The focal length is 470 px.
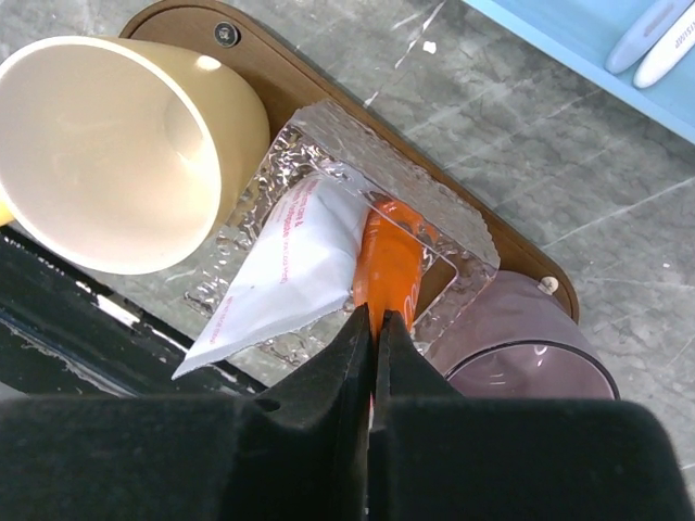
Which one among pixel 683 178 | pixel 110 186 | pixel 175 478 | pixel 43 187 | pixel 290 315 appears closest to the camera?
pixel 175 478

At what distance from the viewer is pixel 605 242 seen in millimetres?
282

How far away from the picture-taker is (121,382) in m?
0.37

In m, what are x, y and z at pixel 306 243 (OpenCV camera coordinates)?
(-0.012, -0.005, 0.142)

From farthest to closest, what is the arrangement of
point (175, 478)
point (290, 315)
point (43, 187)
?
point (43, 187) → point (290, 315) → point (175, 478)

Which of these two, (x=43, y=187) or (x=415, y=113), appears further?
(x=415, y=113)

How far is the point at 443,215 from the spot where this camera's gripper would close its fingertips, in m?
0.07

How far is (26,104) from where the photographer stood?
0.17 meters

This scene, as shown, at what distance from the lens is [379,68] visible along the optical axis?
0.26m

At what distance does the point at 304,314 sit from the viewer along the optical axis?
4.68 inches

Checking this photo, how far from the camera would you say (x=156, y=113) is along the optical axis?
0.796 feet

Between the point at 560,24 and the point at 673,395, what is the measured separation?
0.27 m

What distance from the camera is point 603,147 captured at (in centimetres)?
26.0

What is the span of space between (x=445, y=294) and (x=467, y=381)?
0.05 metres

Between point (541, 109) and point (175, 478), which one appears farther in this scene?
point (541, 109)

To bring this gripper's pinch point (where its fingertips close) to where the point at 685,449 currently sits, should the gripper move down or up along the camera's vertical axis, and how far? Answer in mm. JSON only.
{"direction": "down", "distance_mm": 130}

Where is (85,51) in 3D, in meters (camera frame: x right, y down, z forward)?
(-0.083, -0.067, 0.158)

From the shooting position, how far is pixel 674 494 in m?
0.03

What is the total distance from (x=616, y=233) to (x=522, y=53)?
12.5 cm

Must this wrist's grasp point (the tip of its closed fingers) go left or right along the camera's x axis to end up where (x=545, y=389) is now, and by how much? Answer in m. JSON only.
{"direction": "right", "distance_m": 0.085}

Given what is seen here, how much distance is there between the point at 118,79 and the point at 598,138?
0.24 m

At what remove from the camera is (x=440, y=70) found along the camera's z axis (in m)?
0.26

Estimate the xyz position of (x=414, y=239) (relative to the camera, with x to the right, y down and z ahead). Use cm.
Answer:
(2.7, -0.8, 18.4)

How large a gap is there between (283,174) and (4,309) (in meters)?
0.29

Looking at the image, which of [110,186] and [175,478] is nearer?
[175,478]

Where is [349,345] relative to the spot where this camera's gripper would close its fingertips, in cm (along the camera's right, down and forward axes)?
(-0.9, 0.1, -4.1)
